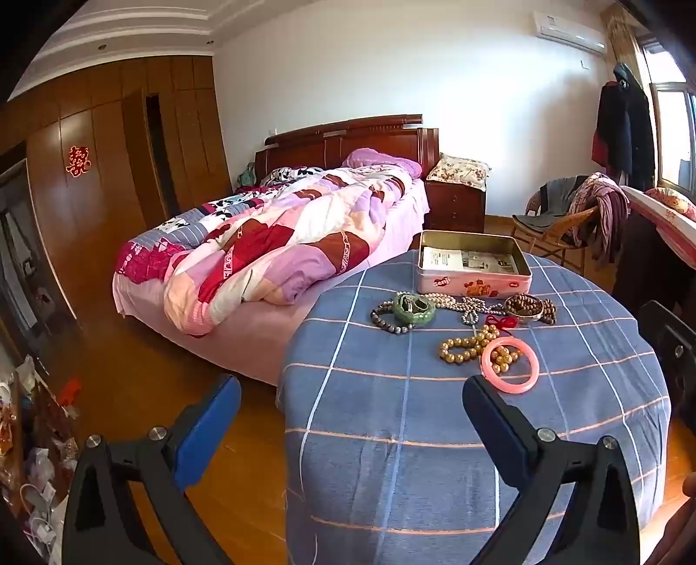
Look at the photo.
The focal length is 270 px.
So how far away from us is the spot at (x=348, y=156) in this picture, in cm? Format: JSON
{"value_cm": 219.8}
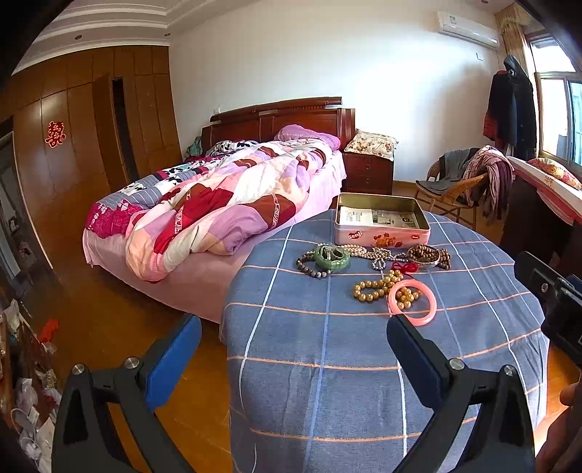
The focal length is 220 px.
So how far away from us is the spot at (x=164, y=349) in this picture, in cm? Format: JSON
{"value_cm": 7.3}
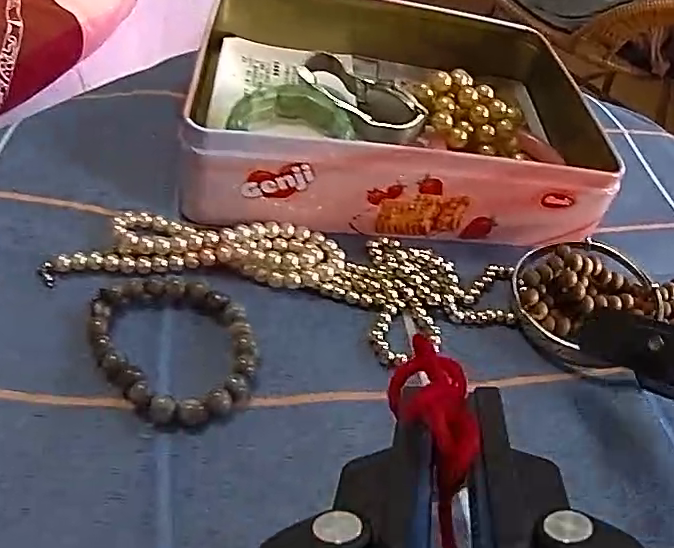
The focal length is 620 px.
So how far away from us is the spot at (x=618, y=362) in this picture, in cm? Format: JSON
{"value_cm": 18.9}
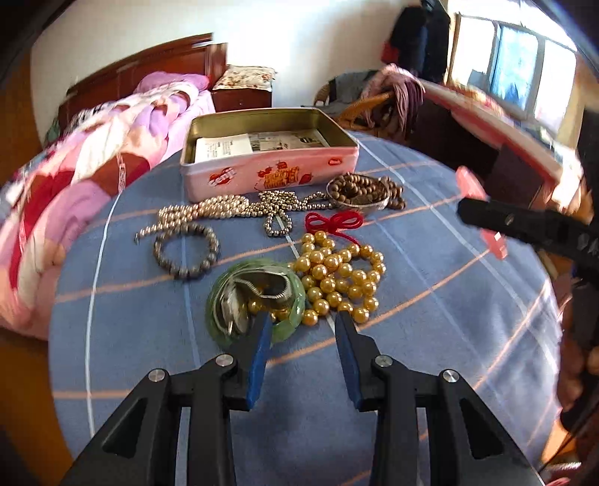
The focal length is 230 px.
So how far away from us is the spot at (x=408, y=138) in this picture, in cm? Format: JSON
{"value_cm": 106.6}
